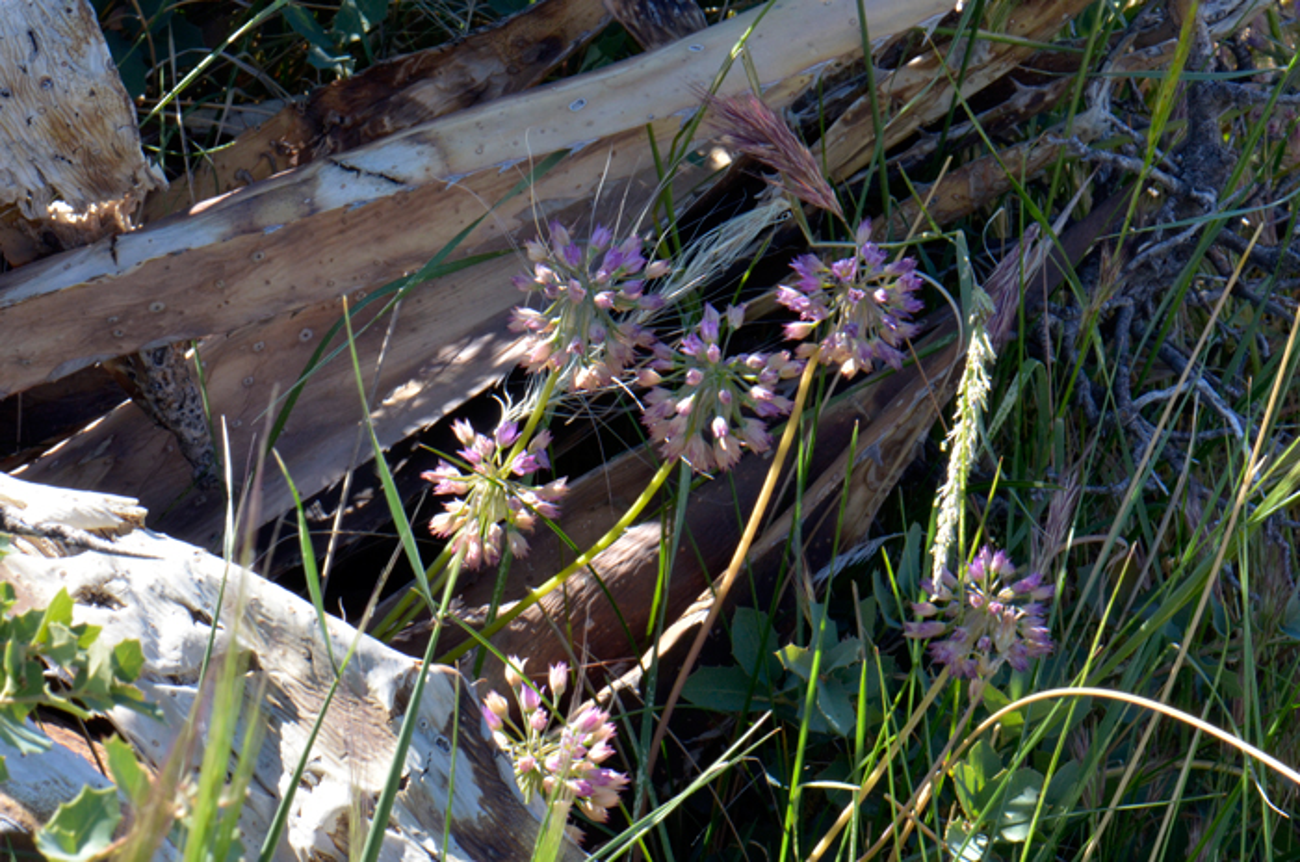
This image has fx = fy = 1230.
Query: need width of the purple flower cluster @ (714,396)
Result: 3.2 cm.
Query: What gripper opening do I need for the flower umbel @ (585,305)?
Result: 3.5 cm.
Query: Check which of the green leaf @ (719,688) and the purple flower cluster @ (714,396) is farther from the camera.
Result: The green leaf.
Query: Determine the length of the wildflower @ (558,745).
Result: 3.7 cm.
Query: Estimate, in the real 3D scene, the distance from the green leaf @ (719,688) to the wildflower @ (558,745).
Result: 6.3 cm.
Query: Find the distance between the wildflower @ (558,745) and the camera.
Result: 26.0 cm.
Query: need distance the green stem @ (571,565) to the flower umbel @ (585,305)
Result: 5.7 cm.
